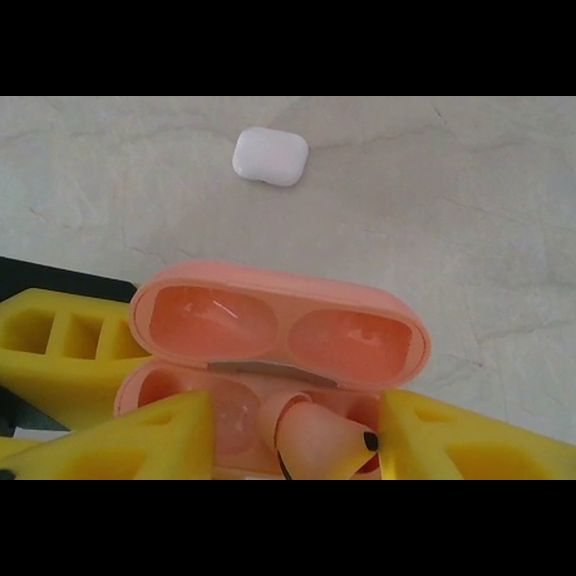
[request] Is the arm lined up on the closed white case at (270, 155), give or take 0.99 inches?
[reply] no
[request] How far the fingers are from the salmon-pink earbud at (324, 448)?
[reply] 0.3 inches
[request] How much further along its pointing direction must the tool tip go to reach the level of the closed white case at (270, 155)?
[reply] 12.5 inches
